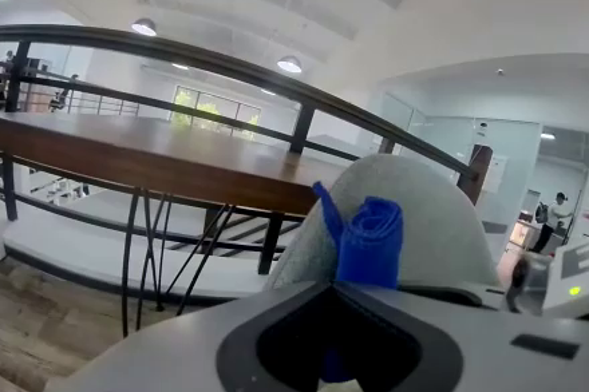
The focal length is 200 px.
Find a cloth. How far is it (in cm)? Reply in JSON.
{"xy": [368, 240], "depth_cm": 11.7}
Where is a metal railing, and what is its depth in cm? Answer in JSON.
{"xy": [161, 56], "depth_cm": 55.2}
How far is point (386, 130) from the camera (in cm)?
101.7
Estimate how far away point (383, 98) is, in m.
3.89
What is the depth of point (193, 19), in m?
3.81
